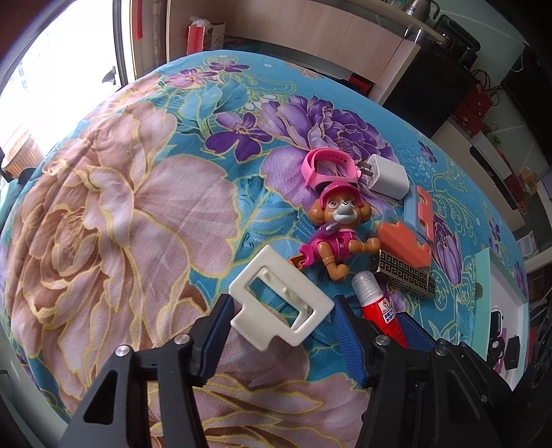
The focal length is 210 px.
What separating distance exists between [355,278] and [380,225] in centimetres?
5.3

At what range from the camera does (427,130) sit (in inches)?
35.89

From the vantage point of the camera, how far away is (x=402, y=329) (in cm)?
13.6

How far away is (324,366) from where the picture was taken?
0.420ft

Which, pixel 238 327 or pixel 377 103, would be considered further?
pixel 377 103

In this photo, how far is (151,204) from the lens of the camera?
0.459 feet

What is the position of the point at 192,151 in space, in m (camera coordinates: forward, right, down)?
(0.167, -0.079, -0.082)

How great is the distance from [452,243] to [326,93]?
0.296 m

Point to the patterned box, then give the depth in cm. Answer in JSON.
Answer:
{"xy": [404, 276], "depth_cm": 15.5}

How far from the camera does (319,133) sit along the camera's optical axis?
0.222 metres

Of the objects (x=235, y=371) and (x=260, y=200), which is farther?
(x=260, y=200)

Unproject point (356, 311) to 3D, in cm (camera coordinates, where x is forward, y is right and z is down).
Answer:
(14.7, 5.8, 5.2)

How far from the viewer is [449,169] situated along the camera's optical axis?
28.5 centimetres

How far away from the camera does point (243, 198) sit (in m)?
0.163

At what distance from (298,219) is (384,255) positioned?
0.254 feet

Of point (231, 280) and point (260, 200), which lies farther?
point (260, 200)

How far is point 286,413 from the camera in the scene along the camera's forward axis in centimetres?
11.0

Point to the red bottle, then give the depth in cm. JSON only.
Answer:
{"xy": [378, 307], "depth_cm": 13.8}

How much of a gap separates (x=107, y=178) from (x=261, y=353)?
191mm
